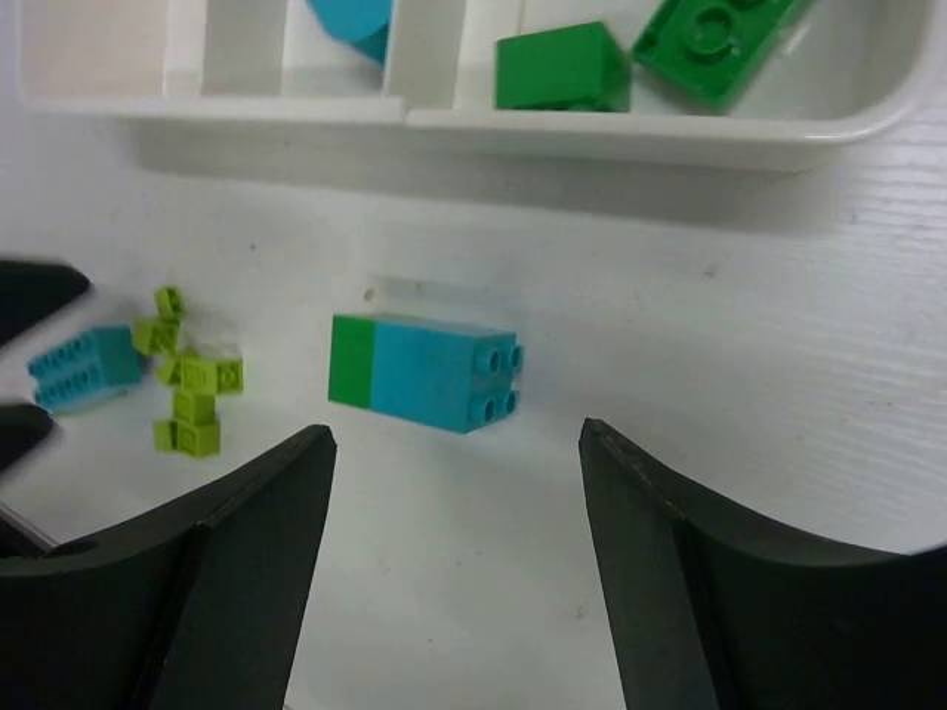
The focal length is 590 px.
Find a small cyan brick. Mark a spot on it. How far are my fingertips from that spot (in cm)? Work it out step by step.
Where the fingertips would meet: at (455, 434), depth ≈ 14.9 cm
Small cyan brick: at (80, 364), depth ≈ 29.1 cm
Ahead = object depth − fingertip depth = 29.1 − 14.9 = 14.2 cm
Right of the fingertips ≈ -19.4 cm
Down from the fingertips ≈ -1.6 cm
Total distance = √(ahead² + right² + down²) = √(14.2² + (-19.4)² + (-1.6)²) = 24.1 cm
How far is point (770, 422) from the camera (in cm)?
17.0
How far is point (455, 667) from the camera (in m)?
0.23
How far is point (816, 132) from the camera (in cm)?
10.7
